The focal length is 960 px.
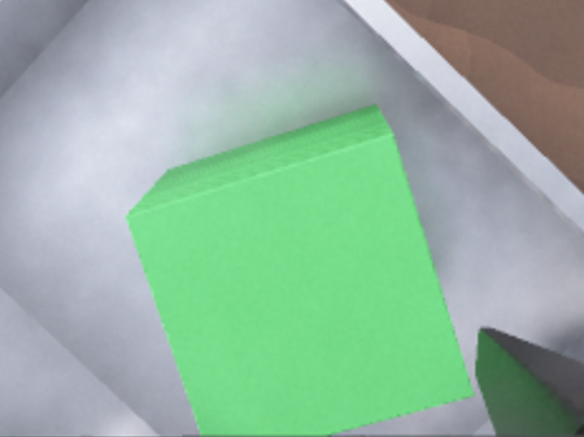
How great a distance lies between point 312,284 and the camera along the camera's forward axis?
7.93 inches

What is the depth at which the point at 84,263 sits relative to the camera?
0.861 ft

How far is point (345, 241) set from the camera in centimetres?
19.9

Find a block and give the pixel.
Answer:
(299, 284)

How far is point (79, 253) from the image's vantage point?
10.31 inches

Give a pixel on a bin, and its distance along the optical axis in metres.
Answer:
(147,87), 0.251 metres
